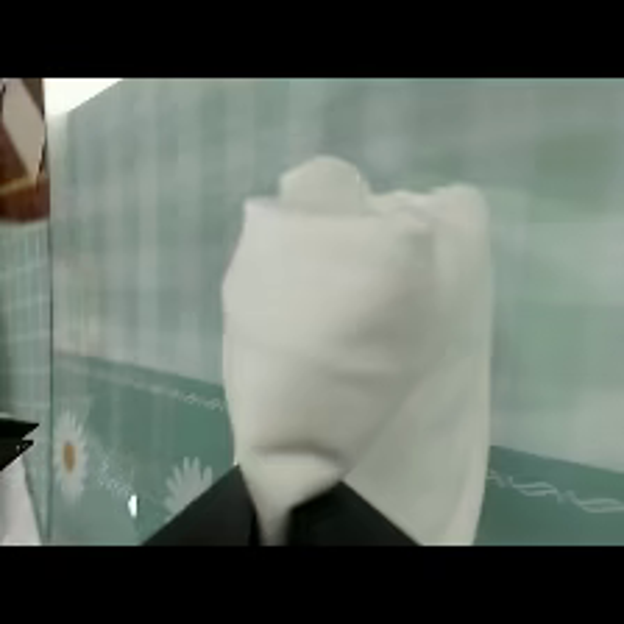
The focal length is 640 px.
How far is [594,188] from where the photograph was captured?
0.966 feet

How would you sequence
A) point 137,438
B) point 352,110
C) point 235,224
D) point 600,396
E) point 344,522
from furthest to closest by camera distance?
point 137,438 > point 235,224 > point 352,110 > point 600,396 > point 344,522

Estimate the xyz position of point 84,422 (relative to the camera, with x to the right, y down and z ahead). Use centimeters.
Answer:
(-22.8, 9.2, 78.5)

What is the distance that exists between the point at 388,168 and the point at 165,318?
11.83 inches

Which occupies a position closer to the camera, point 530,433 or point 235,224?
point 530,433

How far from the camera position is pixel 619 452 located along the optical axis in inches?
11.87

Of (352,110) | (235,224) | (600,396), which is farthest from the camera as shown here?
(235,224)

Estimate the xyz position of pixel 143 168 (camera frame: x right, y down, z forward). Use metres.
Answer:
(-0.127, -0.179, 0.636)

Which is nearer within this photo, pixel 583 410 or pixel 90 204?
pixel 583 410

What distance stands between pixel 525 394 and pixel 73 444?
624 mm

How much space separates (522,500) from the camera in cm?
34.3

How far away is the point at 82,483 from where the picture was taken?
80.0cm

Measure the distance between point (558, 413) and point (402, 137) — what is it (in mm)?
179

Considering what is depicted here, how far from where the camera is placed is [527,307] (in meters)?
0.33

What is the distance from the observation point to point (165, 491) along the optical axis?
638 millimetres

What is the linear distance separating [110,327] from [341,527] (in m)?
0.61

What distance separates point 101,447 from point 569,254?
22.88 inches

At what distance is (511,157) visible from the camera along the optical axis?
32.4 centimetres

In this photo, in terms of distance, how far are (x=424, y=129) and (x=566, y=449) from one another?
190 millimetres

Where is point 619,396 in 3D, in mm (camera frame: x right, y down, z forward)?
(163, 23, 298)

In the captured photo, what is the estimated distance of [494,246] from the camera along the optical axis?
13.34 inches

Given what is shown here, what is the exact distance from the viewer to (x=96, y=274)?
739mm

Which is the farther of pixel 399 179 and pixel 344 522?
pixel 399 179
